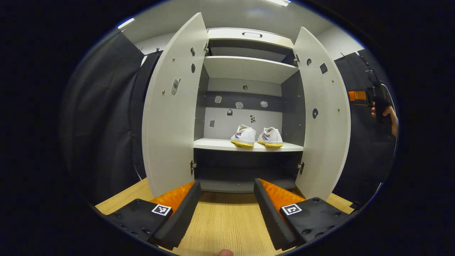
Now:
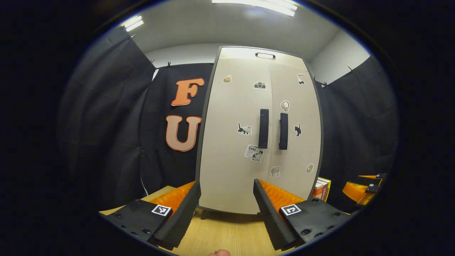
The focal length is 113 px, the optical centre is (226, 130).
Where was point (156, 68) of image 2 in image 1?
[145, 55]
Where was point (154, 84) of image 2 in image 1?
[142, 70]
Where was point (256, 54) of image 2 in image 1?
[243, 33]
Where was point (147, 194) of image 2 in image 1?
[140, 179]
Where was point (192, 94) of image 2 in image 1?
hidden
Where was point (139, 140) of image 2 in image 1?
[129, 126]
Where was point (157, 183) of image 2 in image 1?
hidden
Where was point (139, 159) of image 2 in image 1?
[131, 145]
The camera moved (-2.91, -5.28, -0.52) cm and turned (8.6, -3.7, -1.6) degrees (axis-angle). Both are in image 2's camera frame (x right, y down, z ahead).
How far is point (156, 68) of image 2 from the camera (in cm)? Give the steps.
Same point in image 1: (145, 55)
Lens distortion: too large to triangulate
Depth ≈ 95.5 cm
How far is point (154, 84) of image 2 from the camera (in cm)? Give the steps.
Same point in image 1: (142, 70)
Lens distortion: too large to triangulate
Depth ≈ 91.0 cm
